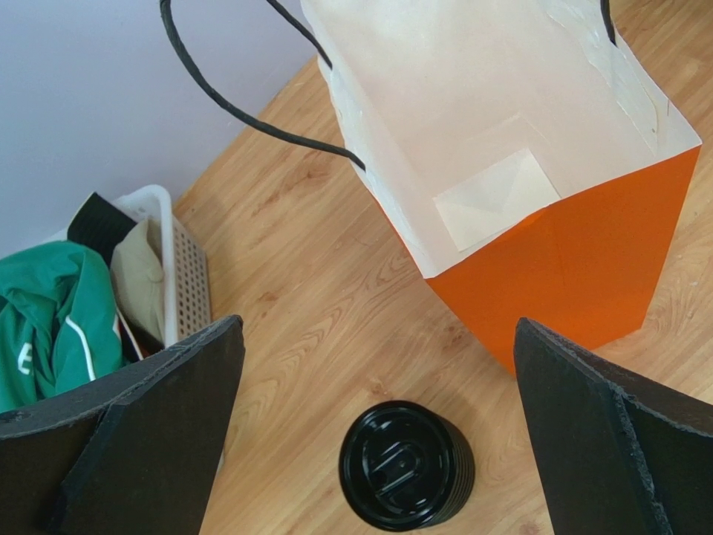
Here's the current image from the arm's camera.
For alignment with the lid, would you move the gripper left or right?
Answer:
Right
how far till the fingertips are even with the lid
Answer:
About 1.3 inches
